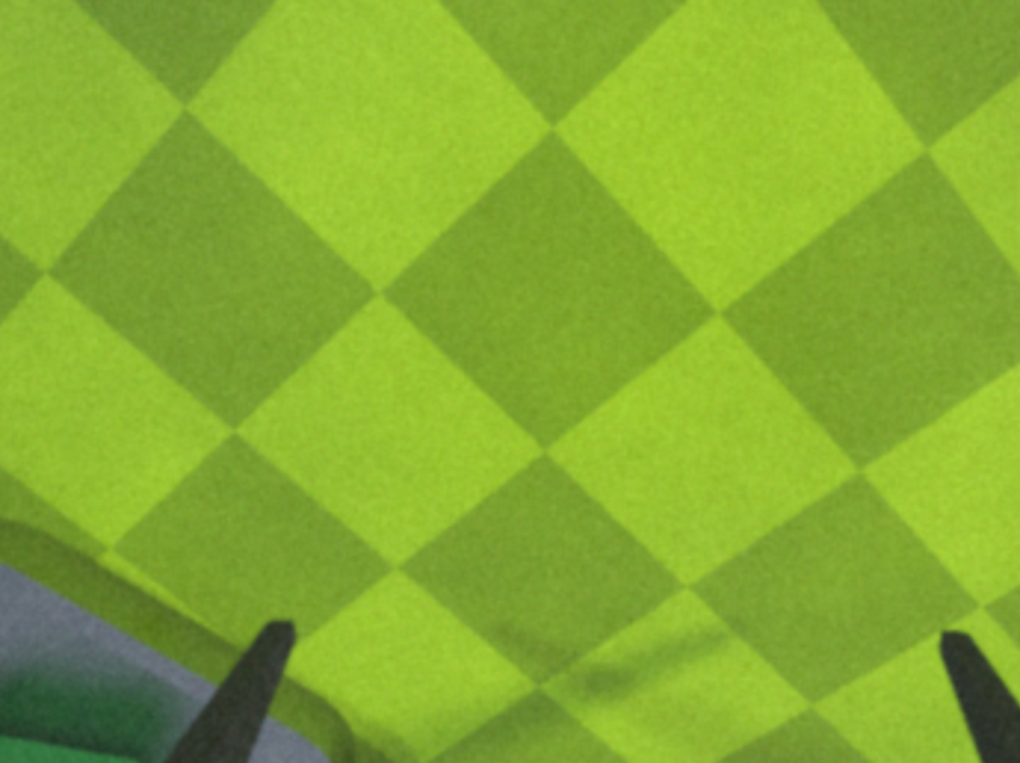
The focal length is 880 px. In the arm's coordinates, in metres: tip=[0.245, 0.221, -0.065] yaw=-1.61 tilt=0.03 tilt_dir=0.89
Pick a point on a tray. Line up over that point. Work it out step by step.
Tray: pixel (66, 702)
Spot straight below the gripper: (617, 553)
Offset right in the image ≈ -0.113 m
Offset up in the image ≈ -0.038 m
Image right, in the arm's axes = (cos(yaw), sin(yaw)) = (cos(-1.61), sin(-1.61)) = (-0.039, -0.999)
Image up, in the arm's axes = (-sin(yaw), cos(yaw)) = (0.999, -0.039)
Move = offset right · image right + offset up · image up = -0.113 · (-0.039, -0.999) + (-0.038) · (0.999, -0.039) = (-0.034, 0.114) m
Target = tip + move = (0.245, 0.221) + (-0.034, 0.114) = (0.211, 0.335) m
Length of the move = √((-0.034)² + 0.114²) = 0.119 m
Lined up already (within 0.02 m)? 0.119 ≥ 0.02, so no
